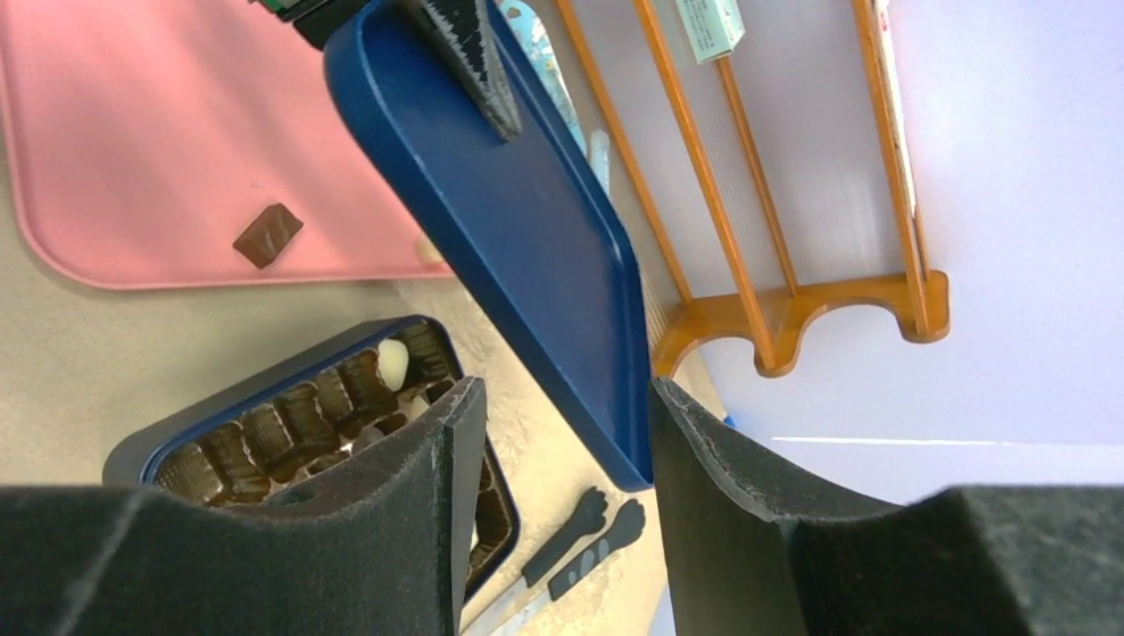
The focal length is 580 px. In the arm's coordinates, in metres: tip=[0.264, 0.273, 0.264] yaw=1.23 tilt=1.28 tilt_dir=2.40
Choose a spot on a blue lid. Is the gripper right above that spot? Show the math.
Blue lid: at (509, 204)
Going straight down, the gripper lands at: (228, 407)
Gap right in the picture ≈ 0.023 m
Gap up in the picture ≈ 0.070 m
Picture right, in the arm's axes = (cos(yaw), sin(yaw)) = (cos(1.23), sin(1.23)) = (0.334, 0.942)
Picture up, in the arm's axes = (-sin(yaw), cos(yaw)) = (-0.942, 0.334)
Move = gap right · picture right + gap up · picture up = 0.023 · (0.334, 0.942) + 0.070 · (-0.942, 0.334) = (-0.058, 0.045) m
Goal = tip + move = (0.264, 0.273) + (-0.058, 0.045) = (0.206, 0.318) m
Distance to move = √((-0.058)² + 0.045²) = 0.073 m
Lined up (within 0.02 m)? 0.073 ≥ 0.02, so no
